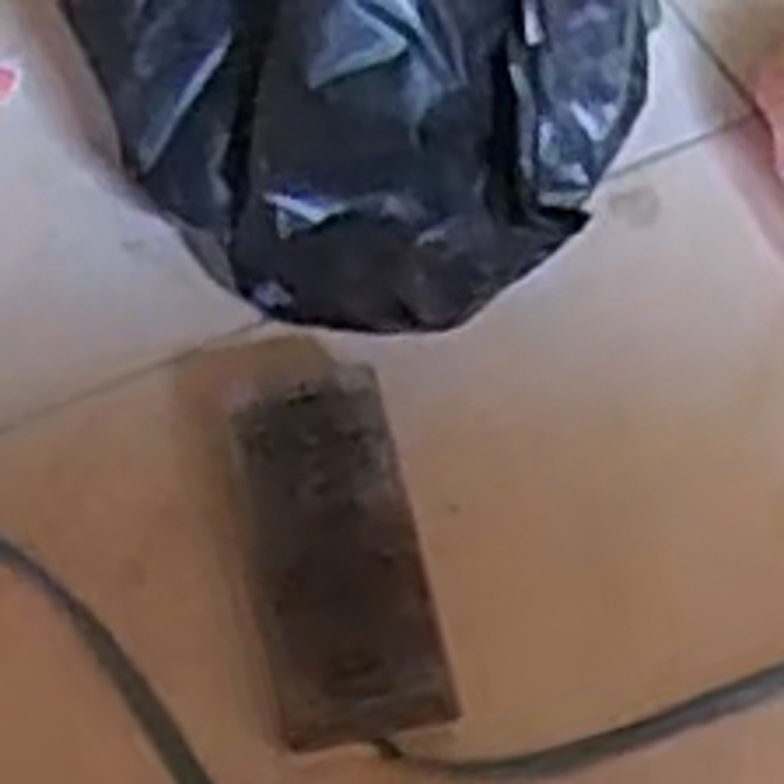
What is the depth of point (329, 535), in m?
0.697
